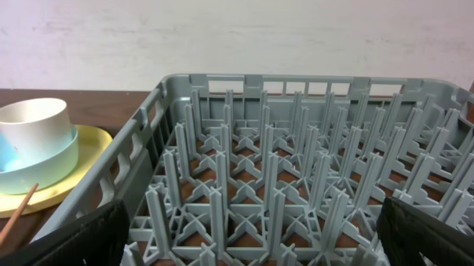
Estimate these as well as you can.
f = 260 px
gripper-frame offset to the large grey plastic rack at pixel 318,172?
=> right: 7.5 cm, down: 8.8 cm, forward: 16.1 cm
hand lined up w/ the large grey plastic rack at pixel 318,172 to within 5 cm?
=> nope
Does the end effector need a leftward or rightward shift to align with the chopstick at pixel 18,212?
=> left
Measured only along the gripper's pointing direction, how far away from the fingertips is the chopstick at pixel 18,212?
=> roughly 12.9 cm
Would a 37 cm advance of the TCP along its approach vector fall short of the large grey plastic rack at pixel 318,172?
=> nope
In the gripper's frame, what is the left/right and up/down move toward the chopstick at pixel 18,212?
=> left: 24.0 cm, down: 11.8 cm
